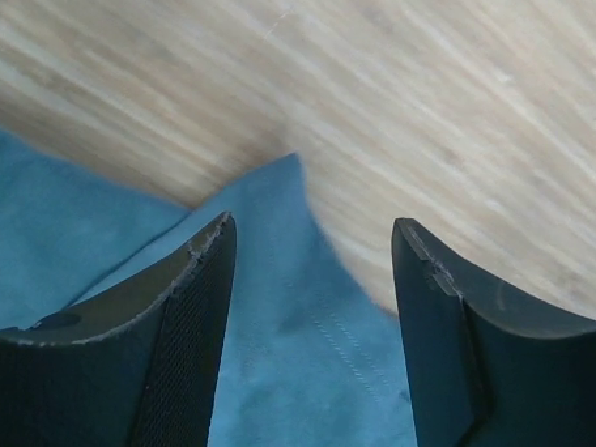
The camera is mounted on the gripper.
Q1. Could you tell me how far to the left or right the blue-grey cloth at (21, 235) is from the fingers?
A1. 9.2 cm left.

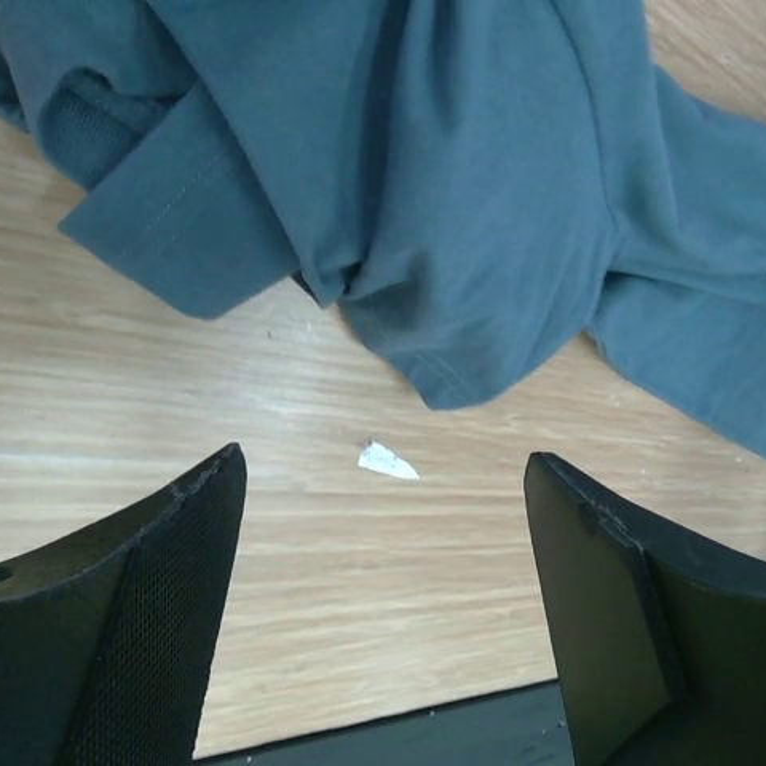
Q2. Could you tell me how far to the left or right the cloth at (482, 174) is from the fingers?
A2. 2.7 cm right.

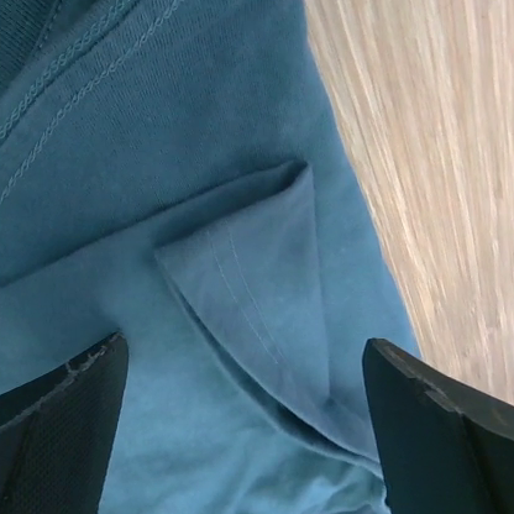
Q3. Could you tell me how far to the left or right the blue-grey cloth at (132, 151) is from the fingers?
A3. 2.8 cm left.

